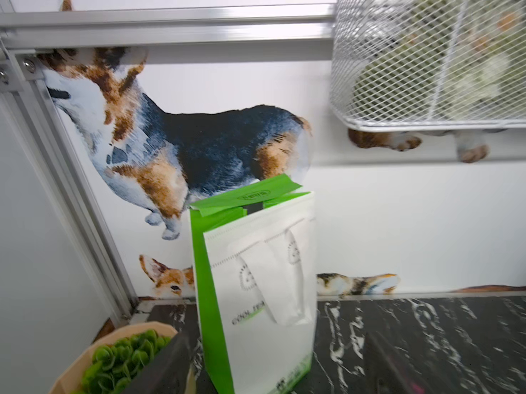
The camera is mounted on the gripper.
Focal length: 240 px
Input: How distant is the flat white handle at pixel (273,282) from the gripper fingertips? Measure in centimetres.
Output: About 12.3 centimeters
Input: Side of the plant pot at pixel (75,376) with respect to the end effector: left or right?
Output: Left
Input: How far must I push the gripper forward so the fingertips line up with the plant pot at pixel (75,376)? Measure in centimetres.
Output: About 8.7 centimeters
Input: Up or down from the gripper's aim in the wrist cam: how far to the plant pot at pixel (75,376)? Measure in centimetres.
Output: Down: 17.2 centimeters
